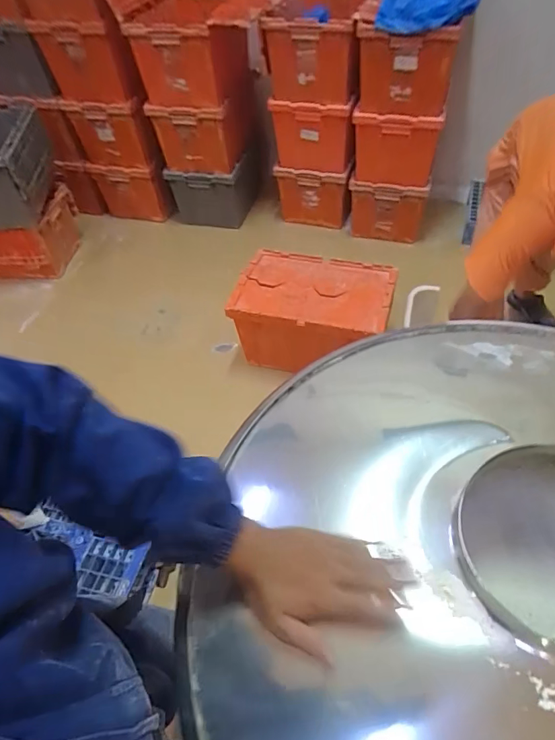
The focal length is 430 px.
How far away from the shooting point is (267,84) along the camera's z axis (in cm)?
248.3

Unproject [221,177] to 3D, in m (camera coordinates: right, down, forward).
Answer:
(-0.316, -1.119, 2.710)

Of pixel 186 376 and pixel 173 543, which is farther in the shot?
pixel 186 376

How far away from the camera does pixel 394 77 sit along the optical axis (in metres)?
2.259

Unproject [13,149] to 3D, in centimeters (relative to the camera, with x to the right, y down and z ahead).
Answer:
(-115.5, -95.1, 208.3)

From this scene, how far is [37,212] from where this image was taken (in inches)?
86.96

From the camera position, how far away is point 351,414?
1.069m

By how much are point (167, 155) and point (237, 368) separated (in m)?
1.381

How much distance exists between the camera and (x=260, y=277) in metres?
2.006

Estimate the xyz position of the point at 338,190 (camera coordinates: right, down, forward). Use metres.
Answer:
(0.376, -1.037, 2.649)

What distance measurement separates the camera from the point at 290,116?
2.467 meters

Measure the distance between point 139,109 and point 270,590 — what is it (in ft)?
8.938

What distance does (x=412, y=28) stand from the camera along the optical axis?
6.405 ft

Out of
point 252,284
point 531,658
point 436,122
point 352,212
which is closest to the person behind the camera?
point 531,658

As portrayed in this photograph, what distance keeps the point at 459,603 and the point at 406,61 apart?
2.480m

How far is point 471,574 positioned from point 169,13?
8.936ft

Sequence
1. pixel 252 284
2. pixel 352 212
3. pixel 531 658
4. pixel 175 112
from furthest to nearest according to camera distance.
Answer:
pixel 352 212 → pixel 175 112 → pixel 252 284 → pixel 531 658

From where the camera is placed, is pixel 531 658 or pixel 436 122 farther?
pixel 436 122

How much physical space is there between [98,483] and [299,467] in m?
0.885

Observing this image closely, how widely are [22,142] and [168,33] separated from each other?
81.2 cm

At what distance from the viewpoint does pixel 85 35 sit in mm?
2221

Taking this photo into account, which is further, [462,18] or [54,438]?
[462,18]

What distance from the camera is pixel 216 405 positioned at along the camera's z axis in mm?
2209
